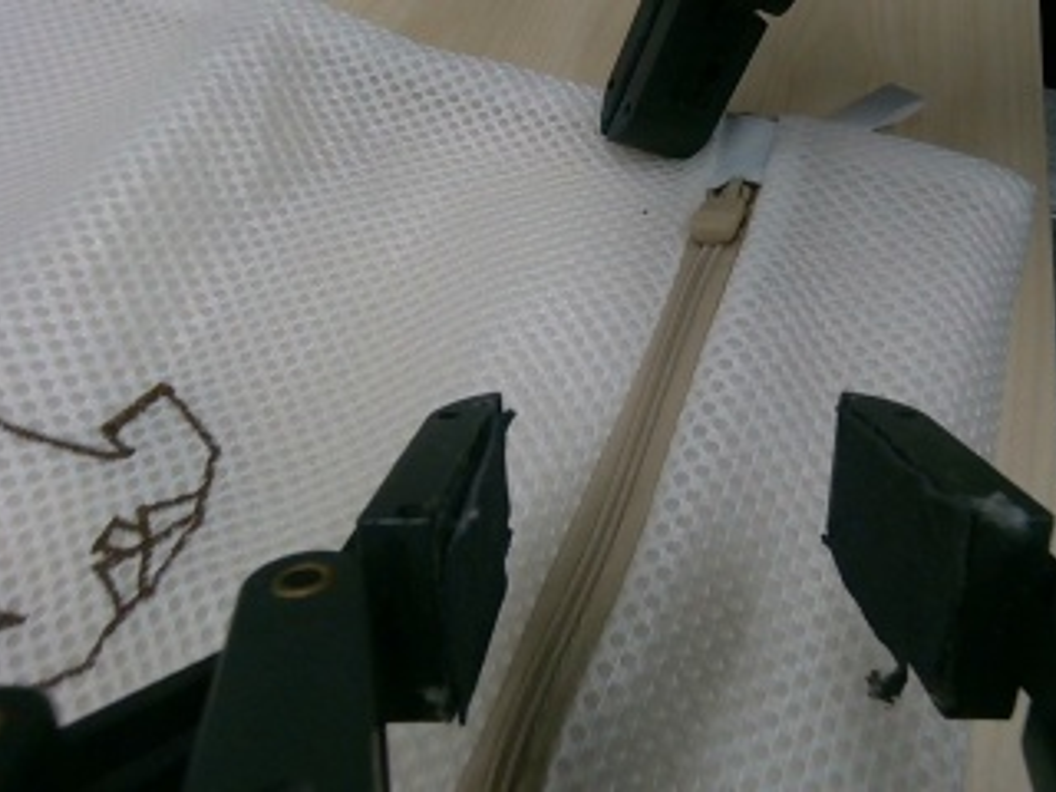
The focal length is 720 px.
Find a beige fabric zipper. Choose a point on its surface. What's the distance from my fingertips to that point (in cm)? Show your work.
Where the fingertips would meet: pixel (674, 443), depth ≈ 11.4 cm
Beige fabric zipper: pixel (509, 760), depth ≈ 11.9 cm
Forward = object depth - fingertip depth = 11.9 - 11.4 = 0.5 cm
Right of the fingertips ≈ -2.7 cm
Down from the fingertips ≈ 5.3 cm
Total distance = √(forward² + right² + down²) = √(0.5² + (-2.7)² + 5.3²) = 6.0 cm
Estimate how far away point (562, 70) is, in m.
0.21
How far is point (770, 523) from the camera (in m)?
0.14
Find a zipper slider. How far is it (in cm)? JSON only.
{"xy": [717, 222], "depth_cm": 17.2}
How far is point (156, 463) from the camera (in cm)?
13.9
